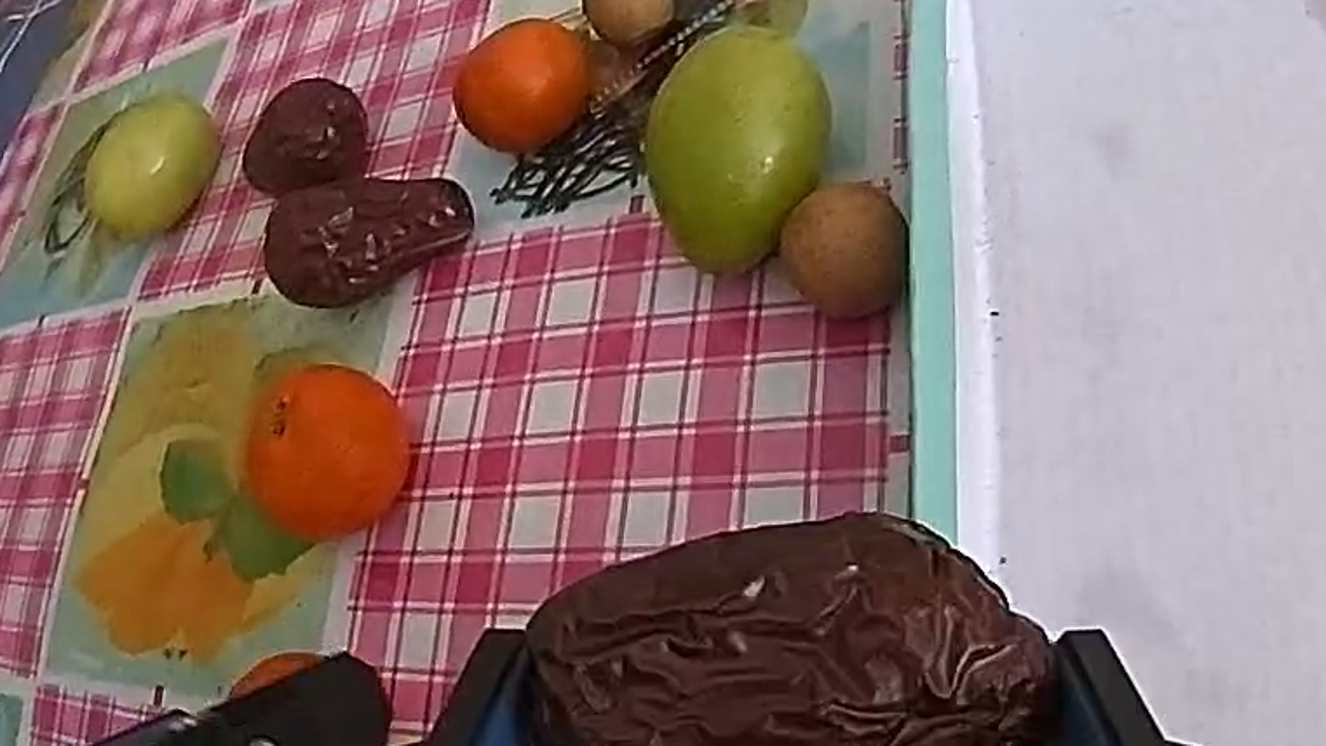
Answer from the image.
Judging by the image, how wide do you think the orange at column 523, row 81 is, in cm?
Side to side, the width of the orange at column 523, row 81 is about 3.5 cm.
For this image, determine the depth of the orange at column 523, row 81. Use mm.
The orange at column 523, row 81 sits 243 mm from the camera.
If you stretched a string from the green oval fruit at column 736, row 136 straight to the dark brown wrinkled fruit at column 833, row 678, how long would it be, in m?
The estimated distance from the dark brown wrinkled fruit at column 833, row 678 to the green oval fruit at column 736, row 136 is 0.131 m.
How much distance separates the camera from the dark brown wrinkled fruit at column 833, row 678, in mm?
Looking through the camera, the dark brown wrinkled fruit at column 833, row 678 is about 99 mm away.
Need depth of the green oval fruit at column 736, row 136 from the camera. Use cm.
Along the camera's viewing axis, the green oval fruit at column 736, row 136 is 20.5 cm out.
